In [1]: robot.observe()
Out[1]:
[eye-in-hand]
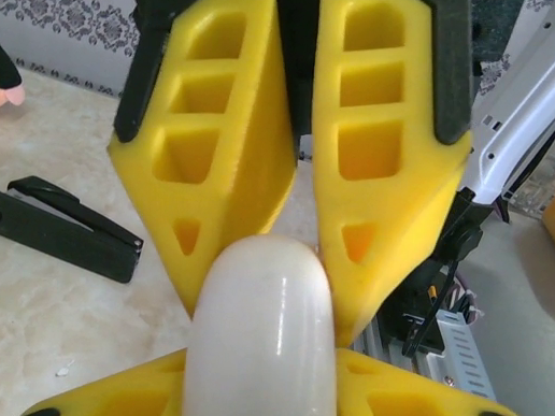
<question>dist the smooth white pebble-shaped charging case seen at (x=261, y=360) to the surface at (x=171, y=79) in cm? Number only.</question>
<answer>5.3</answer>
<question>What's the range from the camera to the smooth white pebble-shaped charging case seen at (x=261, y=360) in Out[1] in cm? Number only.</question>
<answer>5.7</answer>
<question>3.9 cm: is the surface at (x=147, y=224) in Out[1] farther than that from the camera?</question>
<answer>Yes.</answer>
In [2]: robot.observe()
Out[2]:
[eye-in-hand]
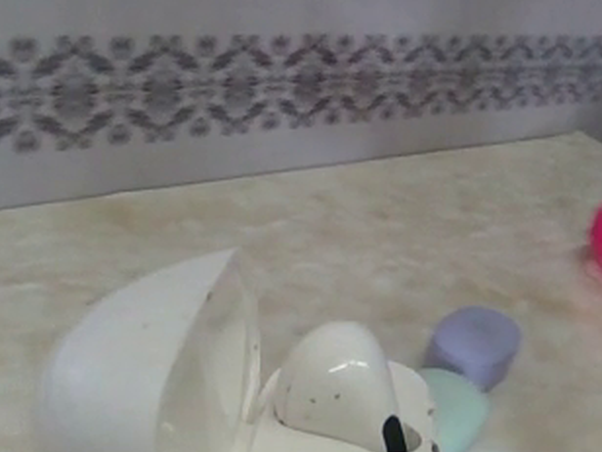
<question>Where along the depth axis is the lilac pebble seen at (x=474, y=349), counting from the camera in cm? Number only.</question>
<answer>39.1</answer>
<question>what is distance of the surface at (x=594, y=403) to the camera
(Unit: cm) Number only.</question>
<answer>40.7</answer>
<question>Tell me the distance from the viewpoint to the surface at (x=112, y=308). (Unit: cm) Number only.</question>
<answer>7.2</answer>
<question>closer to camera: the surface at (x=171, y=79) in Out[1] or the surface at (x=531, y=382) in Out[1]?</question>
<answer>surface at (x=171, y=79) in Out[1]</answer>
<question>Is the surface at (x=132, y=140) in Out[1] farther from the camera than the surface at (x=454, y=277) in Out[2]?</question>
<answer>No.</answer>
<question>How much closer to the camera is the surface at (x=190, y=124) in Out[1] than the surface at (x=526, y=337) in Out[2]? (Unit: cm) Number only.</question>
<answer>38.0</answer>
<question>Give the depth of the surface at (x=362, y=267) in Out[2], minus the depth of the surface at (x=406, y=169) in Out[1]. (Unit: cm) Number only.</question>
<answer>43.0</answer>
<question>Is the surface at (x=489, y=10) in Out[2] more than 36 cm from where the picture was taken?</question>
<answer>Yes.</answer>
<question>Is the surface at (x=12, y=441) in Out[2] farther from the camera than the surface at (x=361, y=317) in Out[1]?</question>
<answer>Yes.</answer>
